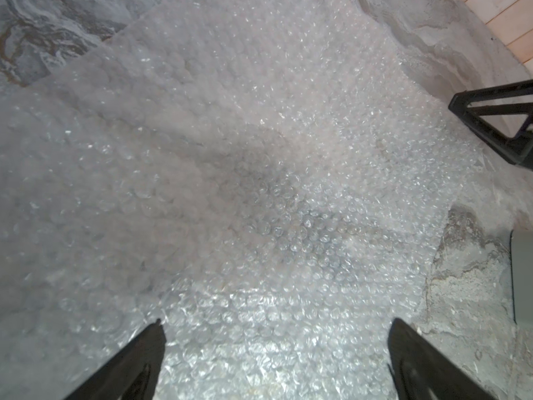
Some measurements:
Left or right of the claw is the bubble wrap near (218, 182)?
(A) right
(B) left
B
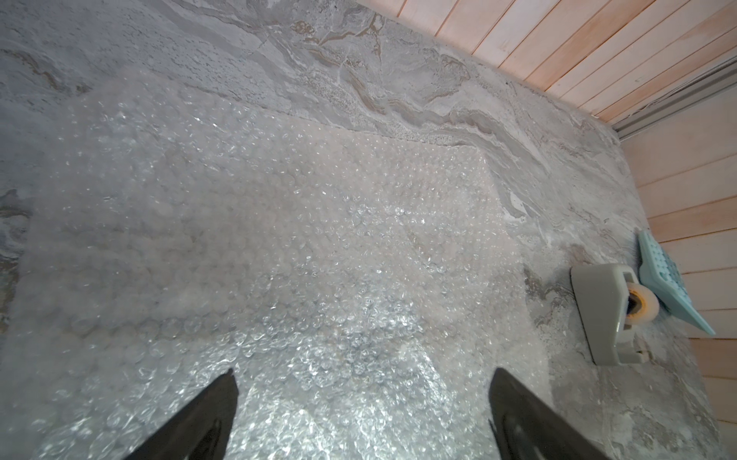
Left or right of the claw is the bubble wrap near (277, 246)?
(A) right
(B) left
B
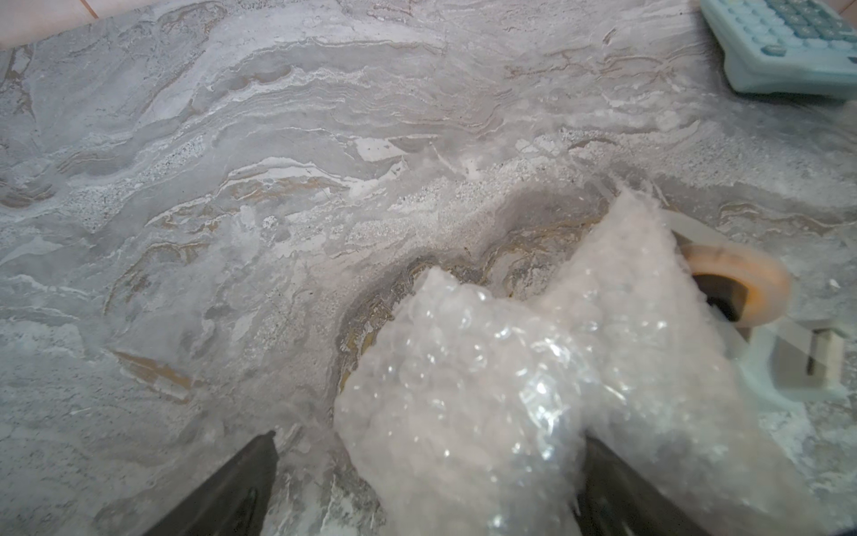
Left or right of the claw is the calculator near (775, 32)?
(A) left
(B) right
B
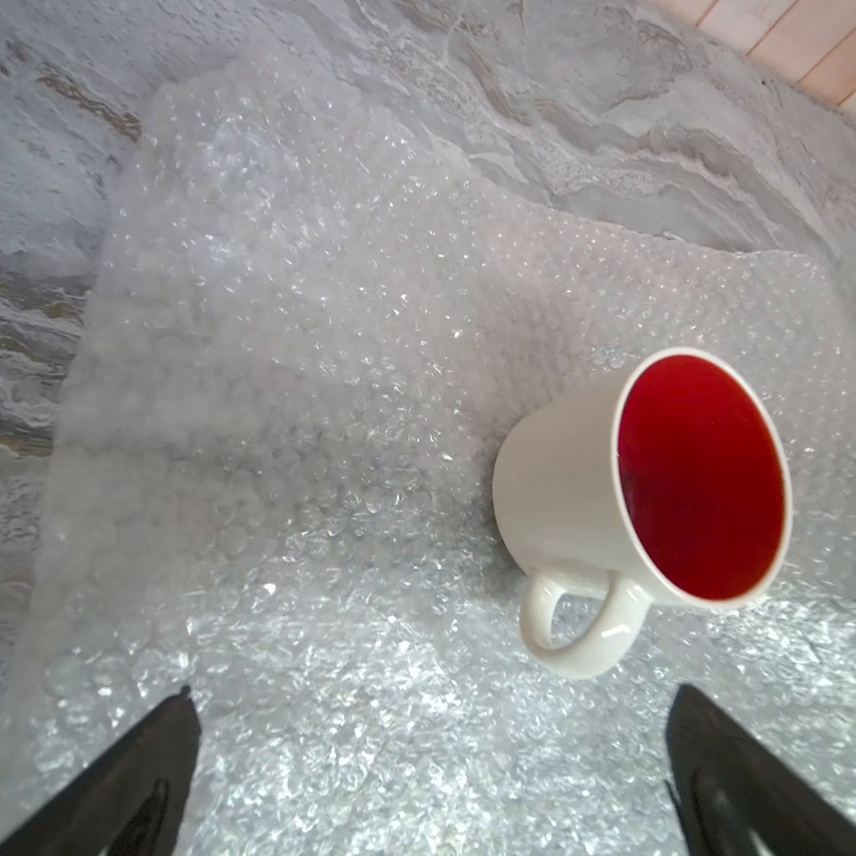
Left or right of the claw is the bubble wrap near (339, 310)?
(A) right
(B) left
B
